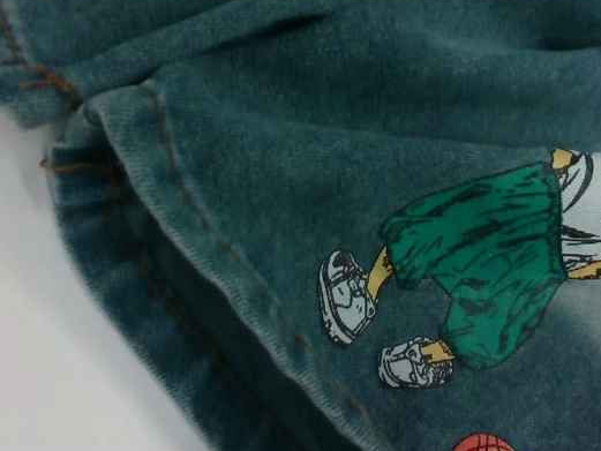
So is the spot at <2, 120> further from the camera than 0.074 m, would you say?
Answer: yes
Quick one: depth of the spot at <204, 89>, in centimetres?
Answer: Seen from the camera, the spot at <204, 89> lies at a depth of 18.7 cm.
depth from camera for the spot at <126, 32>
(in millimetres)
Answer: In camera coordinates, the spot at <126, 32> has a depth of 186 mm.
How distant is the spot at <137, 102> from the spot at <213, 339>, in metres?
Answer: Taking depth into account, the spot at <213, 339> and the spot at <137, 102> are 0.065 m apart.
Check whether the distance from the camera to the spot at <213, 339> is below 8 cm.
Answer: no
